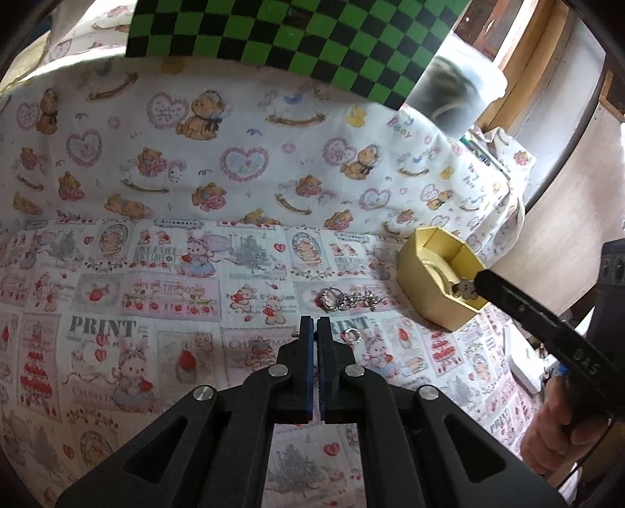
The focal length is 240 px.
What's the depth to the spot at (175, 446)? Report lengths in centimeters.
4.4 cm

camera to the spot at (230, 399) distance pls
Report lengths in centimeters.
6.6 cm

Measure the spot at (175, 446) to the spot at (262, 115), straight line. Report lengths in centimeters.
17.5 cm

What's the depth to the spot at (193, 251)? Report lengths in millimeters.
171 mm

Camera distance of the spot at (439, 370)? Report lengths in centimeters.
18.6 cm

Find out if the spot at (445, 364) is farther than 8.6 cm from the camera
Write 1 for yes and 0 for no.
1

